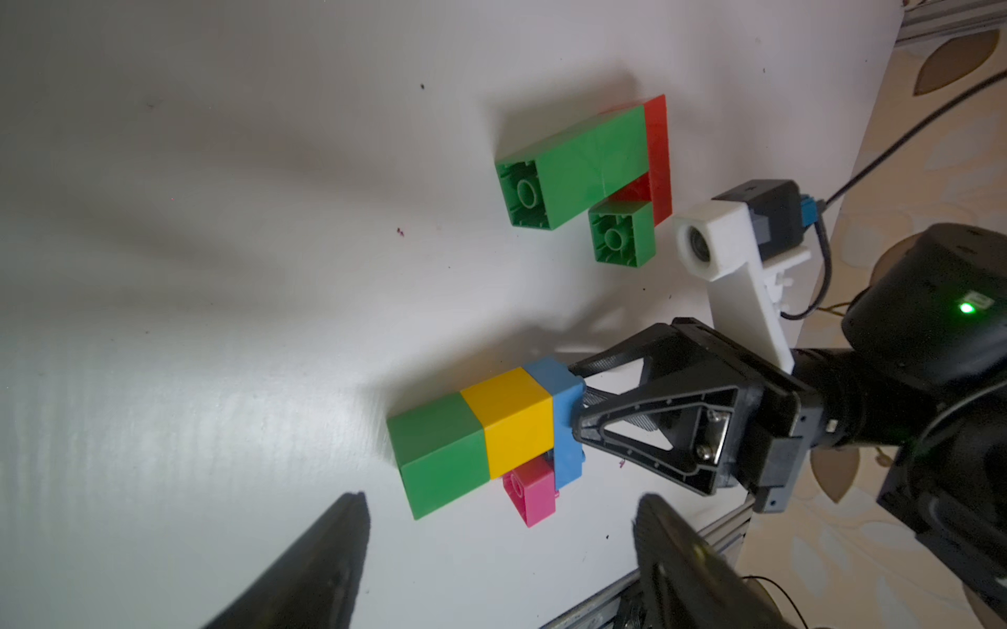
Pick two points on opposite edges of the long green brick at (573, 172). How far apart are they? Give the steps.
Real size ≈ 7.9 cm
Opposite edges: (506, 204), (645, 139)
Size in the image = √((645 - 506)² + (204 - 139)²) = 153 px
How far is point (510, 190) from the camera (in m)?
0.175
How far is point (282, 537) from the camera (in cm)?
15.3
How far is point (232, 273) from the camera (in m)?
0.122
